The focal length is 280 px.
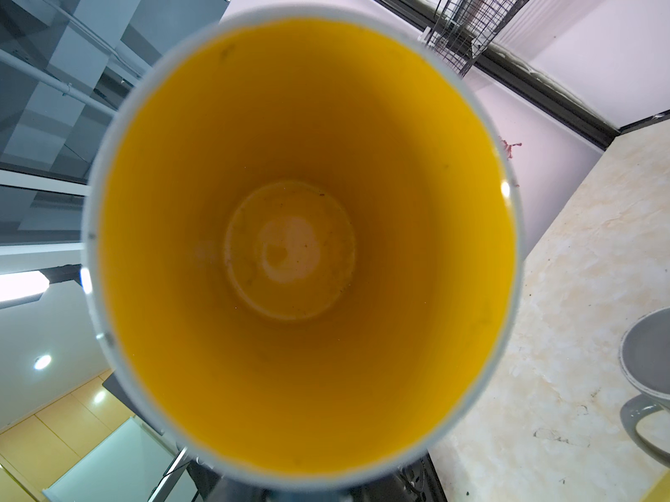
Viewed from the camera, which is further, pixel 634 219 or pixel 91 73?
pixel 91 73

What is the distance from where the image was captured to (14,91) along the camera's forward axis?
1505 mm

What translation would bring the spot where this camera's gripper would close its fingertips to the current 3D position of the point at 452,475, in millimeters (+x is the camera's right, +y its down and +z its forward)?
(195, 290, 393)

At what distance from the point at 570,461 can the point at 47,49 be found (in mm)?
2725

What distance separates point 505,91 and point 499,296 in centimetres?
81.9

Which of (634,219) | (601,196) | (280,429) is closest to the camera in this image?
(280,429)

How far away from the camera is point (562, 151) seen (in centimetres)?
70.4

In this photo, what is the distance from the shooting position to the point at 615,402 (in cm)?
36.2

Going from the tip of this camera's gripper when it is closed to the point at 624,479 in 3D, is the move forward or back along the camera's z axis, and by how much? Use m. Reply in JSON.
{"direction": "forward", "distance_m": 0.222}

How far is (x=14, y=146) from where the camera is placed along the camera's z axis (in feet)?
5.162

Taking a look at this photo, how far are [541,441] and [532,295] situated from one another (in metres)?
0.252

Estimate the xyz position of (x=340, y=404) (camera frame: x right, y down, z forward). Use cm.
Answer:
(0.1, 3.8, 7.8)

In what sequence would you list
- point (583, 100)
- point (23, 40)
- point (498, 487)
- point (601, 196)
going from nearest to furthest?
point (498, 487) < point (601, 196) < point (583, 100) < point (23, 40)

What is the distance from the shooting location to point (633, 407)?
0.854 ft

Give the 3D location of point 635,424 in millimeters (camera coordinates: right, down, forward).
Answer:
(240, 131, 261)

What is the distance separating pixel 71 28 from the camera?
1519mm

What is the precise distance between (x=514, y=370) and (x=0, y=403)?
391.3 cm

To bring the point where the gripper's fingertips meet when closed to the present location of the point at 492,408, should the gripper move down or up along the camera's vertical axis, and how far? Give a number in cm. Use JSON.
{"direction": "down", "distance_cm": 19.2}

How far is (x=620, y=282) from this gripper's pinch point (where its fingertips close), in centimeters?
53.4

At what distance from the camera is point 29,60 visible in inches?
59.72

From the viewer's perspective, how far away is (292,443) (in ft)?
0.212

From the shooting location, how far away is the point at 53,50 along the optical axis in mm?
1507

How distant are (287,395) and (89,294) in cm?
5.5

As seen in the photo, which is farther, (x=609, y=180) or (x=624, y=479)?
(x=609, y=180)

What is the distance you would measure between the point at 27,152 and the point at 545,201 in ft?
9.051

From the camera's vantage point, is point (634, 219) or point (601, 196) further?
point (601, 196)

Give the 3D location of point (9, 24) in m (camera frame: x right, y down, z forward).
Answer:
(-2.044, -1.332, 1.503)
